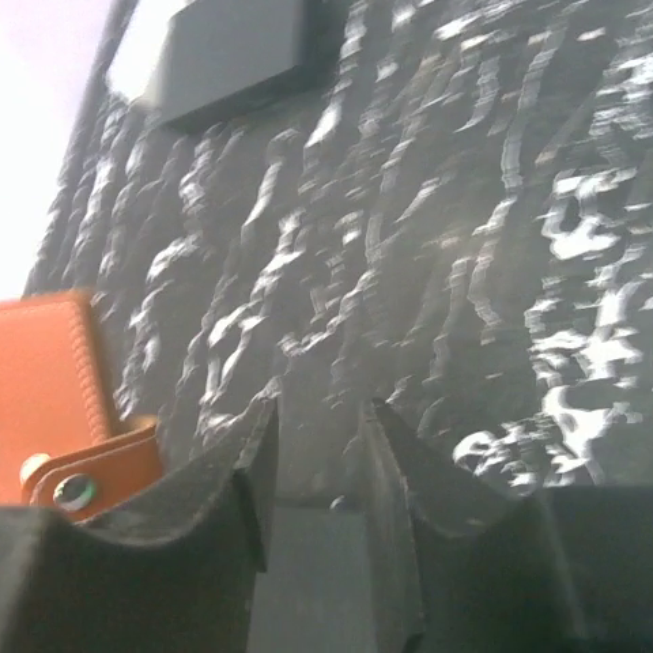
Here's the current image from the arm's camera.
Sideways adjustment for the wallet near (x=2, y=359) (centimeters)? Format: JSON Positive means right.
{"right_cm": -8.7}
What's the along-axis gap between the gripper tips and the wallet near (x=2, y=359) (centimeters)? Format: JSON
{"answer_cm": 2.3}
